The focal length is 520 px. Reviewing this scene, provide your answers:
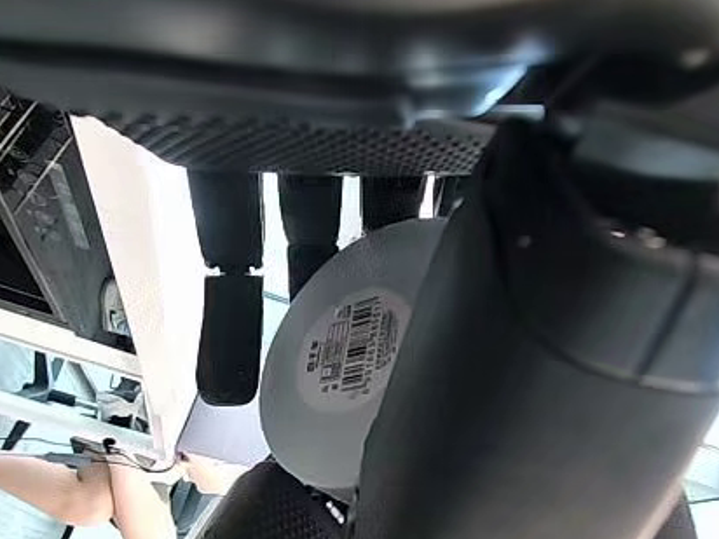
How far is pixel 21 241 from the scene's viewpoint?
0.523m

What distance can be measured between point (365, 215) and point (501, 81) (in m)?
0.084

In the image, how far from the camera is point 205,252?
143mm

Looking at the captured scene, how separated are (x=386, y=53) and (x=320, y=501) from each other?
13.2cm

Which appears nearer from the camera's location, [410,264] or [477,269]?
[477,269]

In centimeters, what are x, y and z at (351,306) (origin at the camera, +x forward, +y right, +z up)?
(11.6, -0.2, -0.8)

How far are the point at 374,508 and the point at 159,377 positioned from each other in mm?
634

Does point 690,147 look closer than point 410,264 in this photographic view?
Yes

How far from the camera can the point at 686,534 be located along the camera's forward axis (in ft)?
0.388

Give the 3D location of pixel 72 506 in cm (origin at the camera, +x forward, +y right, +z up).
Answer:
(141.1, -81.4, -67.3)

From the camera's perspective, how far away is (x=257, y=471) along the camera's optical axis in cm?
15.2

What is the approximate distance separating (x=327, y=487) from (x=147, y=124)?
3.02 inches

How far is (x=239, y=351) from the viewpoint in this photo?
0.145 metres

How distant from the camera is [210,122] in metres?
0.079

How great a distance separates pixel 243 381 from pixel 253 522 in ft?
0.127

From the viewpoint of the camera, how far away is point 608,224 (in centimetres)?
4.4

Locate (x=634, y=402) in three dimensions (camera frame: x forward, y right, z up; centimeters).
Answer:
(4.7, 2.5, -1.2)

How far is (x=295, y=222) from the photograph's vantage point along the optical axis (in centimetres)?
14.4

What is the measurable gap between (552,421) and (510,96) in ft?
0.103

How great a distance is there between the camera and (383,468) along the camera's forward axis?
2.47 inches

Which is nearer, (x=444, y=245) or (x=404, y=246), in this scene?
(x=444, y=245)
